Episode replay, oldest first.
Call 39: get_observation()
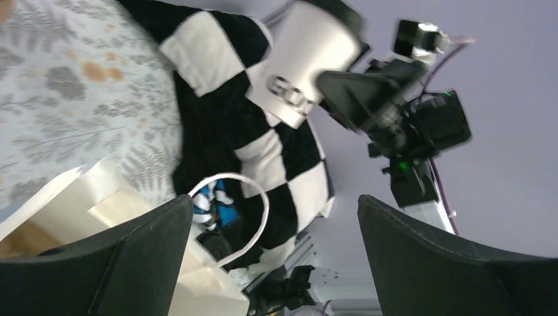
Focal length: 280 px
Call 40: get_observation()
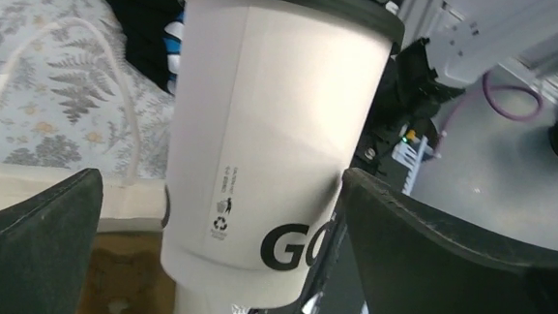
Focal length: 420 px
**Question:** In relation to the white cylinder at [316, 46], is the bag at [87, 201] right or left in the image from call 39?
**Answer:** Left.

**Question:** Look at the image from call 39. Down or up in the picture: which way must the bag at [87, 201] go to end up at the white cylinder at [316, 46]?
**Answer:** Up.

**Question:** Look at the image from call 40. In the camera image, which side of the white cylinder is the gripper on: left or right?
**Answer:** Left.

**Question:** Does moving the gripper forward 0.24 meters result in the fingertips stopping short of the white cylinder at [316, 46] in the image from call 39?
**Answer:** No.

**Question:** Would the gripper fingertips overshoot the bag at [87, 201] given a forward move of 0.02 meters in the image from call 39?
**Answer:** No.

